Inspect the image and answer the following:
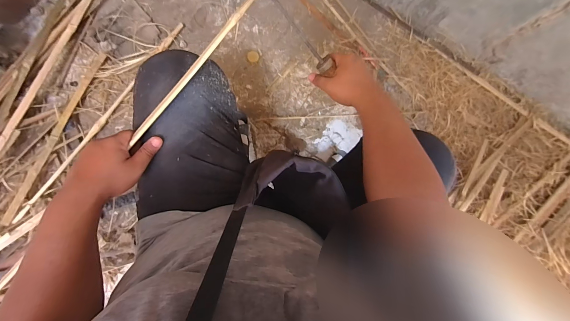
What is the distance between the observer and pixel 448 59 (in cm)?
88.6

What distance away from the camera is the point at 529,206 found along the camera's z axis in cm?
81.9

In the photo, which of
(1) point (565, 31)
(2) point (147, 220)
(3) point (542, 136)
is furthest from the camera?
(3) point (542, 136)

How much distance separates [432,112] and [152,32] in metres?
0.955

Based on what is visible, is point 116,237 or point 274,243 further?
point 116,237

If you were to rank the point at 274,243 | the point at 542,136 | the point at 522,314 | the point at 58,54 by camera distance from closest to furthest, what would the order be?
the point at 274,243 → the point at 58,54 → the point at 542,136 → the point at 522,314

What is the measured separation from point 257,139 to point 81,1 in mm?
708

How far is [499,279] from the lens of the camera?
100.7cm

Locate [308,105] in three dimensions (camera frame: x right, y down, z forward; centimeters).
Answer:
(8.0, -18.7, 86.9)

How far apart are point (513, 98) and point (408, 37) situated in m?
0.426

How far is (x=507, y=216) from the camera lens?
83.1 centimetres

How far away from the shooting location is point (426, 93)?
855 millimetres

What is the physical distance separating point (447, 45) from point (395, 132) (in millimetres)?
742

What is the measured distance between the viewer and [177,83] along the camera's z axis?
0.411m

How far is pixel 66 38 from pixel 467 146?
4.299ft

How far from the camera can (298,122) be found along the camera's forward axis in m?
0.859

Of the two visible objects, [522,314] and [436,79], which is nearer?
[436,79]

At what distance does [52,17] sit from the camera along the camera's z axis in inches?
31.11

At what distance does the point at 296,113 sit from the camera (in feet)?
2.821

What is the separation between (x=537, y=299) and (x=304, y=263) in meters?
1.120

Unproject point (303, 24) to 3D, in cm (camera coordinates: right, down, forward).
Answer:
(6.7, -48.3, 91.0)

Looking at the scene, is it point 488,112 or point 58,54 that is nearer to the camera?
point 58,54

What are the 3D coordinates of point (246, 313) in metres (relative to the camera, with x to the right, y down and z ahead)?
(-0.036, 0.143, 0.240)
